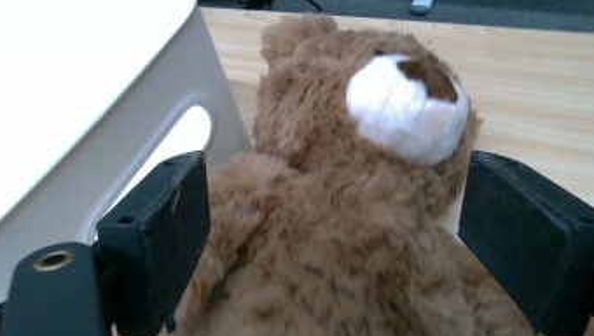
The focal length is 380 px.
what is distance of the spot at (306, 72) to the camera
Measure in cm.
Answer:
The depth is 19.5 cm.
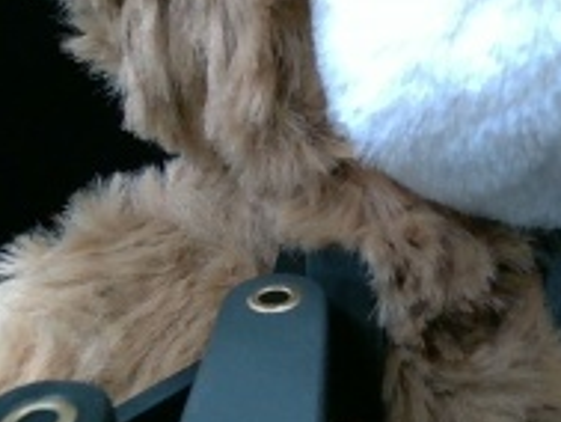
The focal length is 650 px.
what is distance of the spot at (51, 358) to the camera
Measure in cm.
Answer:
The depth is 9.4 cm.
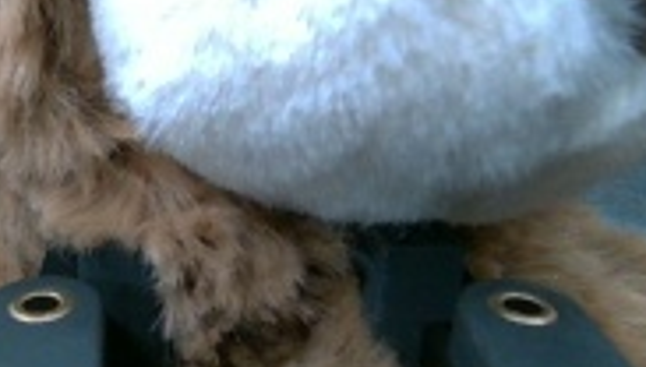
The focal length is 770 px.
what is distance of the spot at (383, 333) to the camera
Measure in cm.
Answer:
The depth is 8.5 cm.
